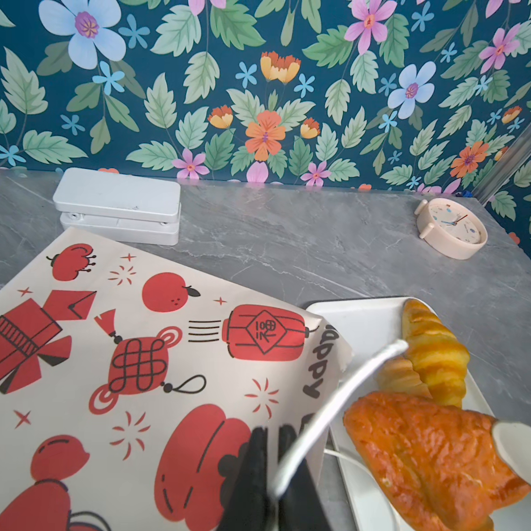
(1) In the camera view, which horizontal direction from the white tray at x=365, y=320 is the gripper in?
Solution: left
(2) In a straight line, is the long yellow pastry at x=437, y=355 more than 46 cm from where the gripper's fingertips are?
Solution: No
